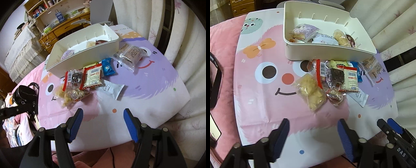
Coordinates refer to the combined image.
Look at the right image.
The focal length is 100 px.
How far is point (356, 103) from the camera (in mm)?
298

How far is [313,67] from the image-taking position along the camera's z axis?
278 mm

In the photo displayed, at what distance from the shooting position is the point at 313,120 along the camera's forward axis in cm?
24.6

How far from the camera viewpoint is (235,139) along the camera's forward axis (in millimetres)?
271

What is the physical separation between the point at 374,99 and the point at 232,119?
0.583 m

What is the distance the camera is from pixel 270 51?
0.906 ft

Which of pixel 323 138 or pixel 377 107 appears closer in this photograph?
pixel 323 138

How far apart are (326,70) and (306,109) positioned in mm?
115

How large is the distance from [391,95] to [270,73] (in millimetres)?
523

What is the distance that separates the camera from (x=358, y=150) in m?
0.061

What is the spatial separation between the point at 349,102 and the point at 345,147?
229 millimetres

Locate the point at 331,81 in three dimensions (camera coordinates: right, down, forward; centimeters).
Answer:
(4.8, -0.8, 25.0)

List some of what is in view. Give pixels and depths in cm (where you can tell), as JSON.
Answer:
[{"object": "strap", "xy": [218, 85]}, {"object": "red-edged clear pack", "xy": [322, 73]}, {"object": "phone", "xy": [211, 128]}, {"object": "white bin", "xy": [329, 51], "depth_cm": 26.3}, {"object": "yellow crisp bag", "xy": [310, 92], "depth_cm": 23.0}, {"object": "cartoon-printed mat", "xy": [261, 99], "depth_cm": 22.7}]

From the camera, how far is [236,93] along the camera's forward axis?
0.211 meters

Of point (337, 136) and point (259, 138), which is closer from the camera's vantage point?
point (259, 138)

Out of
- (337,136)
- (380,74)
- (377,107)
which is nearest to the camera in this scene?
(337,136)

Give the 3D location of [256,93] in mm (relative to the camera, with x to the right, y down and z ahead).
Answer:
(-145, 21, 229)

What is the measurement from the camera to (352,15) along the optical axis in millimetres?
582
